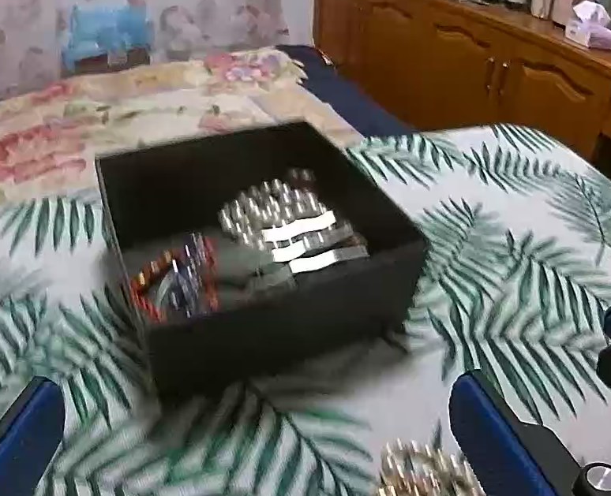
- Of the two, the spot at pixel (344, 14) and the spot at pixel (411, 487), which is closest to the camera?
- the spot at pixel (411, 487)
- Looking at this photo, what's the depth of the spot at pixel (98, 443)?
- 177 millimetres
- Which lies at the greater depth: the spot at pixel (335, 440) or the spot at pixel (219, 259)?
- the spot at pixel (219, 259)
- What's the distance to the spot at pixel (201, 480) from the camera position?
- 172 millimetres
